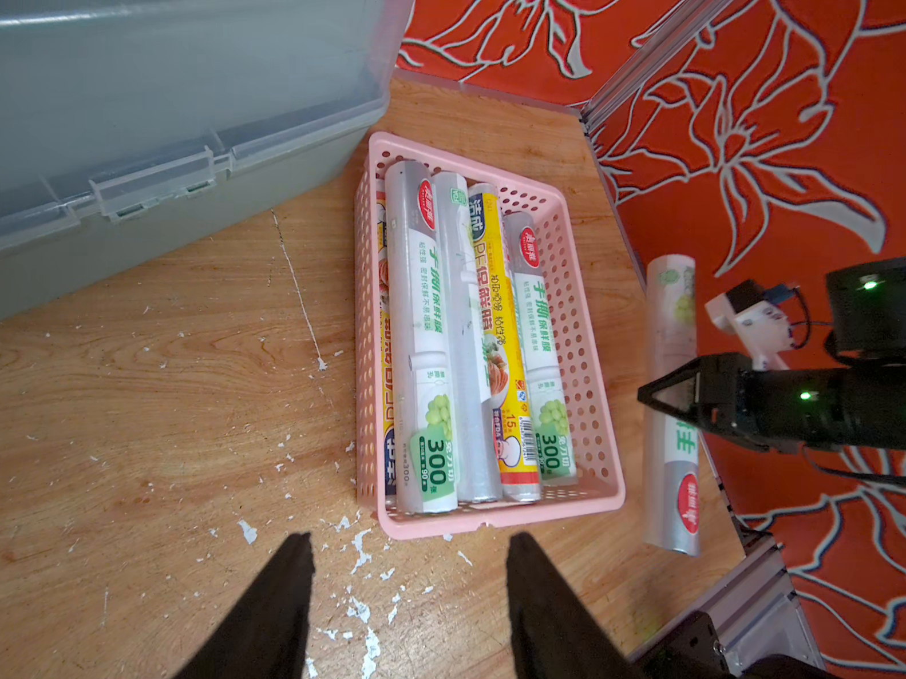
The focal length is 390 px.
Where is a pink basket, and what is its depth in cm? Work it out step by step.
Position in the image: (598, 492)
Opposite edges: (449, 153), (495, 526)
Span in pixels = √((495 - 449)² + (526 - 153)²) = 376 px
Physical span ≈ 33.7 cm
Distance from the camera = focal length · physical span / span in pixels = 390 · 33.7 / 376 = 35.0 cm
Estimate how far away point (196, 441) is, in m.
0.308
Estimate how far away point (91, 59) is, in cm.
17.4
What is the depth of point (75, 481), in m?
0.270
